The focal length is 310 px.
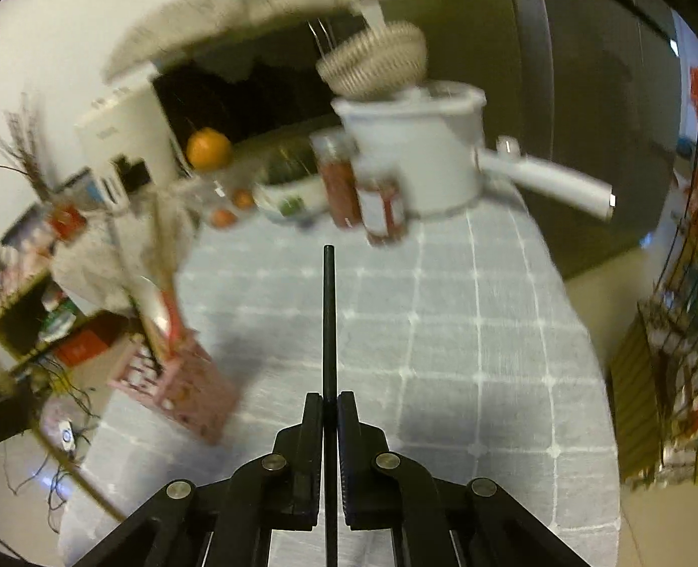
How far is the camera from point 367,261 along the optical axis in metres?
0.41

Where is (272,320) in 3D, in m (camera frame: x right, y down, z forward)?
(-0.093, 0.044, 0.365)

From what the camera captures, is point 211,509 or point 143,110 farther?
point 143,110

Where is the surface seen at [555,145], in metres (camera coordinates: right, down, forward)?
(0.359, -0.253, 0.413)

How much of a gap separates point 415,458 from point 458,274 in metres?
0.22

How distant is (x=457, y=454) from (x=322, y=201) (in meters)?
0.41

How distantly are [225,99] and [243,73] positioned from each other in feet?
0.21

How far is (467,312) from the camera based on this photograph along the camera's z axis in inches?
12.49

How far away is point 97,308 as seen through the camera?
0.67 metres

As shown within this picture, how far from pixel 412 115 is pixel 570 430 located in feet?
1.25

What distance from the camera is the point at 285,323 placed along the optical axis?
0.36 m

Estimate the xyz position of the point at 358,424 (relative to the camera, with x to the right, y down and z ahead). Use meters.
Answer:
(0.004, 0.045, 0.091)

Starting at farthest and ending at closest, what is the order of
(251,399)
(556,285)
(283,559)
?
(556,285) → (251,399) → (283,559)

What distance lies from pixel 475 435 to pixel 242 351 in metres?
0.26

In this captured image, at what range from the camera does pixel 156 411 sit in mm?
206

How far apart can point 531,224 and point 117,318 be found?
1.29m

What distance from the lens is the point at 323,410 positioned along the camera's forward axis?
102 mm

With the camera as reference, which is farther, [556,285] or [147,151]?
[147,151]

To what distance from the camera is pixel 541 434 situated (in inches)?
7.93

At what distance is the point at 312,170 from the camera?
1.630 ft

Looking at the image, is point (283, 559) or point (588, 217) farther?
point (588, 217)

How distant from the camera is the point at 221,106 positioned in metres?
0.51

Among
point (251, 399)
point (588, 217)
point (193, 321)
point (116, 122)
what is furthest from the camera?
point (588, 217)
